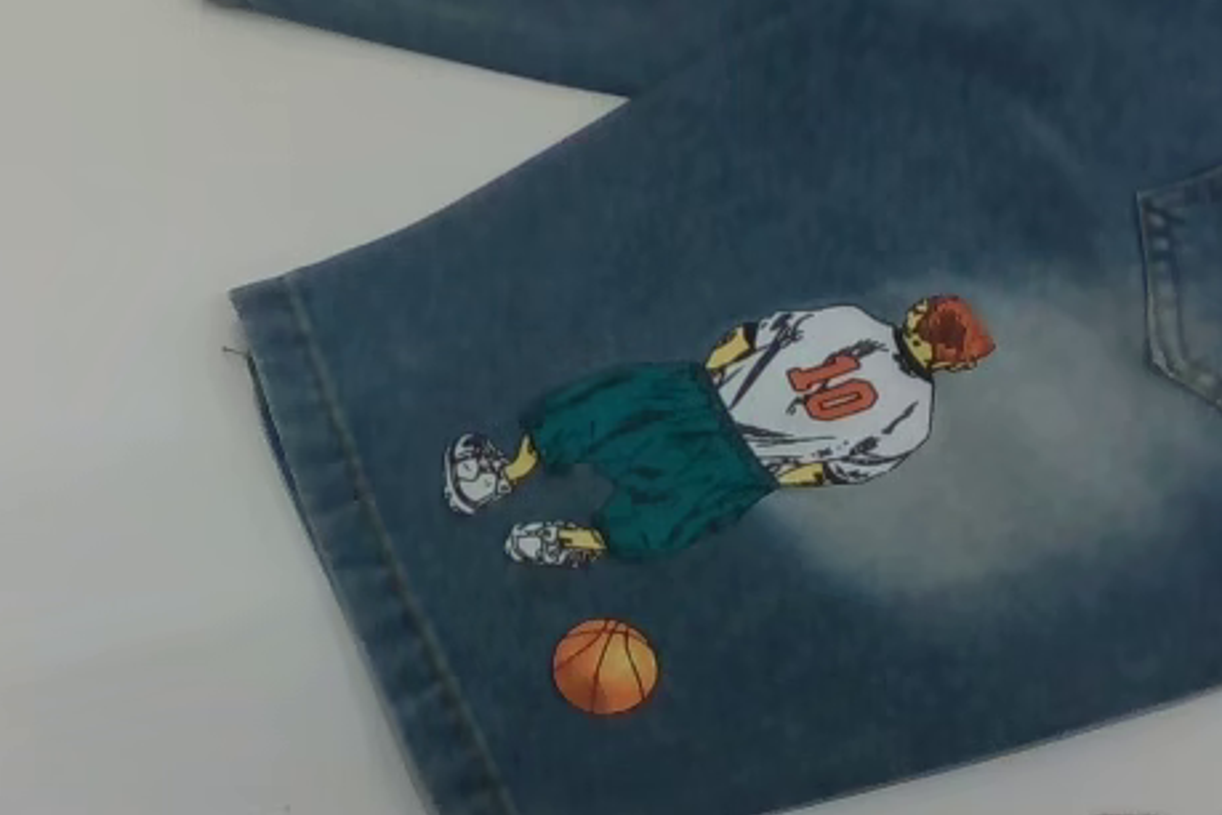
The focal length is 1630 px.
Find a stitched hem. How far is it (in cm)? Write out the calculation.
Position in the image: (318, 456)
Endpoints: (340, 599), (404, 571)
Apparent size = √((404 - 340)² + (599 - 571)²) = 70 px
Actual size ≈ 1.7 cm
Distance from the camera = focal length × actual size / apparent size = 1630 × 1.7 / 70 = 39.6 cm
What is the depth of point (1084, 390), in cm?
43.8
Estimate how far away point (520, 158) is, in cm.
46.7
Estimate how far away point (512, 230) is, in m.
0.45
